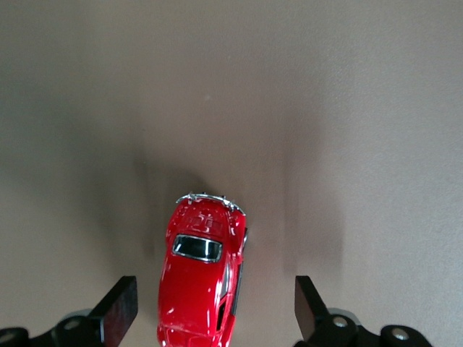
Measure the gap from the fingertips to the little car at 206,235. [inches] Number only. 1.7
